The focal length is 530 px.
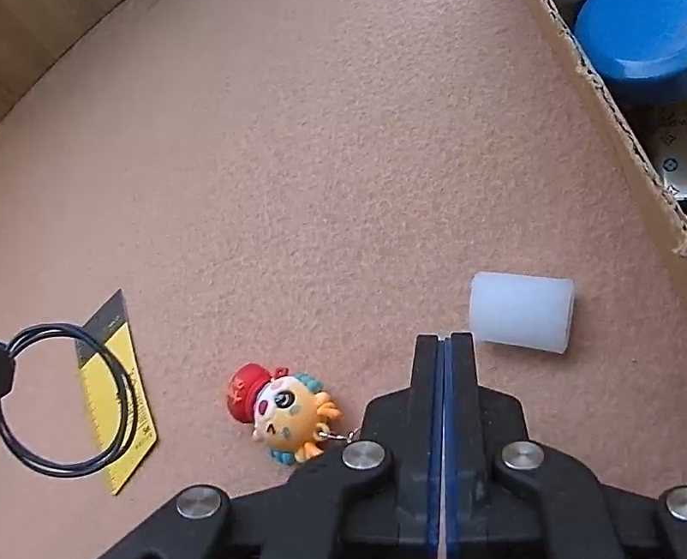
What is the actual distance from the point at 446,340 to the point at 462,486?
0.151 ft

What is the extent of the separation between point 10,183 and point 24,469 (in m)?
0.294

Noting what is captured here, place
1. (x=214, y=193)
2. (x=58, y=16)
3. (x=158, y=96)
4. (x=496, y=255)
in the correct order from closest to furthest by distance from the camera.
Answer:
(x=496, y=255)
(x=214, y=193)
(x=158, y=96)
(x=58, y=16)

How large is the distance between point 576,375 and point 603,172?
0.067m

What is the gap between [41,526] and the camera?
0.884ft

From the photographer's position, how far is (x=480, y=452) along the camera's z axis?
81 millimetres

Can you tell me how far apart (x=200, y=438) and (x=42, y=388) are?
16.3cm

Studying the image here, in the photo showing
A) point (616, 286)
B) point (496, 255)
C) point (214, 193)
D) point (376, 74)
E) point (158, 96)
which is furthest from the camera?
point (158, 96)

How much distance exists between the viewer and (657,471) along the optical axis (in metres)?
0.122

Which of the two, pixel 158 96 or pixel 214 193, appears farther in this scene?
pixel 158 96

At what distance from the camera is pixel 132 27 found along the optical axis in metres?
0.408

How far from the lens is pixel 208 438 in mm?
212

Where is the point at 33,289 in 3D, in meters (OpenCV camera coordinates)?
(-0.233, 0.014, 0.346)

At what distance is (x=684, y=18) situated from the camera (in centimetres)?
10.3

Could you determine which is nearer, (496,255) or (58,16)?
(496,255)

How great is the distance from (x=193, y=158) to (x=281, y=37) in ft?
0.272

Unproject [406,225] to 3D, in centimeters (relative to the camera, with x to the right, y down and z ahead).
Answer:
(2.3, -2.0, 19.1)

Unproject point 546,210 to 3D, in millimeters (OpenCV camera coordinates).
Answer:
(66, -22, 163)

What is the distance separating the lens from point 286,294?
0.211 metres

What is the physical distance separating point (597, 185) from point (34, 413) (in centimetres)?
34.6

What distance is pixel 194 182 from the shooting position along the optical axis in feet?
0.882

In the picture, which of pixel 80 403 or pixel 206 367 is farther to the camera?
pixel 80 403

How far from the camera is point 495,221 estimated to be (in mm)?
172
